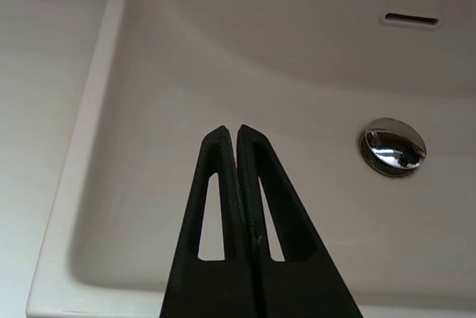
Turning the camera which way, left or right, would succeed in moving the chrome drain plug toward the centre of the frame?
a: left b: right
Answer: b
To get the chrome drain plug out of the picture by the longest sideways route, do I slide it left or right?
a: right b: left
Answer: b
